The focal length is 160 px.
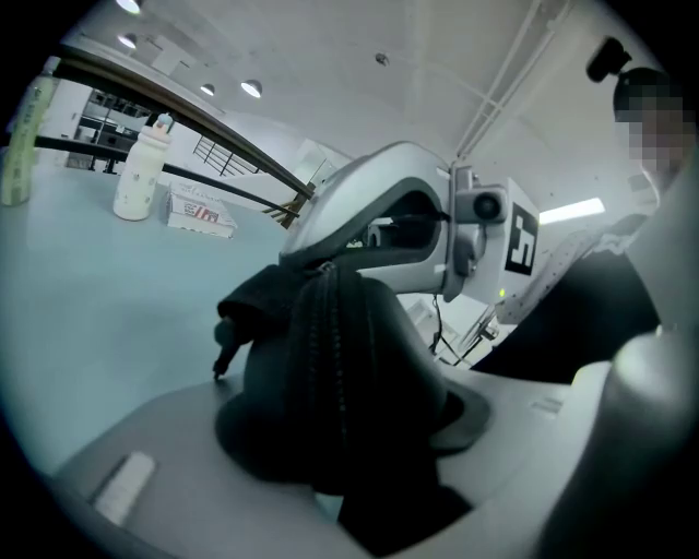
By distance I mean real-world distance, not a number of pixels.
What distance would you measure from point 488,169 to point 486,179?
0.258 m

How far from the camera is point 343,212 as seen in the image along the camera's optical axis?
66 millimetres

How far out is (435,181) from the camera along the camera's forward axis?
88 mm

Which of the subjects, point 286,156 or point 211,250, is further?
point 286,156

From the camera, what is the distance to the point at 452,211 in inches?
3.91

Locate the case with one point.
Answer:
(328,370)

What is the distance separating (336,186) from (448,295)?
11.4 cm

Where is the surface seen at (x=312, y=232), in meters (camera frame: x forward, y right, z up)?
(0.063, -0.017, 0.019)

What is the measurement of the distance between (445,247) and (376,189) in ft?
0.225

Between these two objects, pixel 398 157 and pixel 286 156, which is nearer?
pixel 398 157

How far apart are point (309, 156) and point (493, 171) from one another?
4299 millimetres

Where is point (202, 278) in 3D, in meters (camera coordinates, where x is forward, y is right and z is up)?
(0.218, -0.255, -0.001)

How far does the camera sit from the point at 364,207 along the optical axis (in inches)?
2.74

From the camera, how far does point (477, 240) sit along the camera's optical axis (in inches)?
3.79

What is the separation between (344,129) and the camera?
2.844 meters

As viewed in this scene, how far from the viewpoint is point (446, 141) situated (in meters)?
2.408

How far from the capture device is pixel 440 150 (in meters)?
2.486

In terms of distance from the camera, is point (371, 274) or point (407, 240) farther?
point (407, 240)

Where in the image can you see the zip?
(318, 326)
